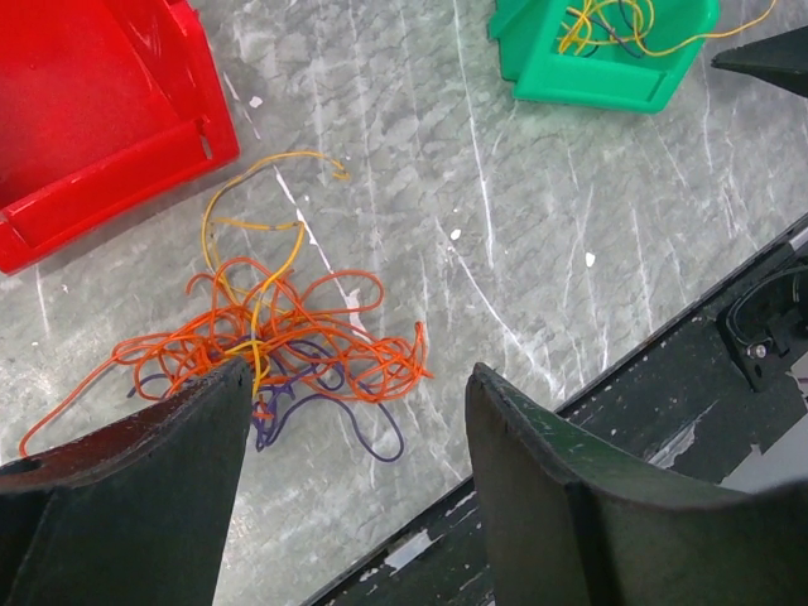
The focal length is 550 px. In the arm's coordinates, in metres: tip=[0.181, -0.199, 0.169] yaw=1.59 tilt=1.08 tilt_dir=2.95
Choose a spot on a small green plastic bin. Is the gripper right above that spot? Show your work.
Small green plastic bin: at (611, 81)
Where the gripper would land: (262, 379)
Error right in the picture ~ 0.206 m
Error up in the picture ~ 0.193 m
Picture right, in the arm's axes = (cos(yaw), sin(yaw)) = (cos(1.59), sin(1.59)) = (-0.019, 1.000)
Picture up, in the arm's axes = (-sin(yaw), cos(yaw)) = (-1.000, -0.019)
Move = error right * picture right + error up * picture up = 0.206 * (-0.019, 1.000) + 0.193 * (-1.000, -0.019) = (-0.197, 0.202) m
Goal = tip + move = (0.181, -0.199) + (-0.197, 0.202) = (-0.016, 0.003) m
Distance to move = sqrt((-0.197)**2 + 0.202**2) = 0.282 m
Lined up (within 0.02 m)? 0.282 >= 0.02, so no
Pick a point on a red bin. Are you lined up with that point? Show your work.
Red bin: at (38, 104)
Where the gripper would land: (262, 379)
Error right in the picture ~ -0.117 m
Error up in the picture ~ 0.132 m
Picture right, in the arm's axes = (cos(yaw), sin(yaw)) = (cos(1.59), sin(1.59)) = (-0.019, 1.000)
Picture up, in the arm's axes = (-sin(yaw), cos(yaw)) = (-1.000, -0.019)
Move = error right * picture right + error up * picture up = -0.117 * (-0.019, 1.000) + 0.132 * (-1.000, -0.019) = (-0.130, -0.120) m
Goal = tip + move = (0.181, -0.199) + (-0.130, -0.120) = (0.051, -0.319) m
Distance to move = sqrt((-0.130)**2 + (-0.120)**2) = 0.177 m
Lined up (within 0.02 m)? 0.177 >= 0.02, so no
